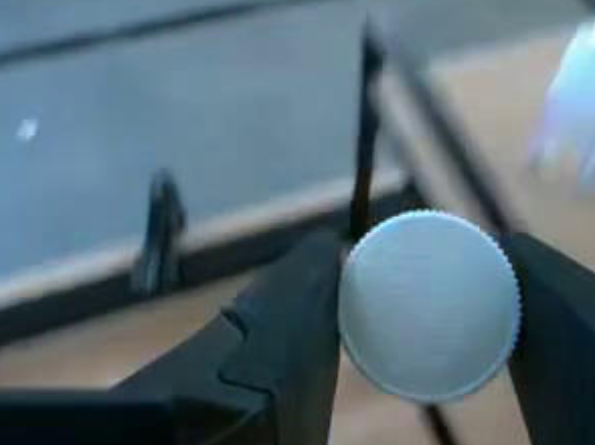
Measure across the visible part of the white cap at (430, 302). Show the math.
Real size ≈ 2.6 cm
Opposite edges: (430, 211), (430, 403)
Size in pixels = 403 - 211 = 192 px
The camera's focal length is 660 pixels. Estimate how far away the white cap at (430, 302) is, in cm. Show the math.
Distance = focal length · real size / size in pixels = 660 · 2.6 / 192 = 8.9 cm
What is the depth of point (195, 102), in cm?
155.8
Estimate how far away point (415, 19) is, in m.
1.792
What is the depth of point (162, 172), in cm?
142.1
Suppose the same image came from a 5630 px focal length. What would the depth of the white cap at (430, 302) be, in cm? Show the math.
Distance = focal length · real size / size in pixels = 5630 · 2.6 / 192 = 76.2 cm
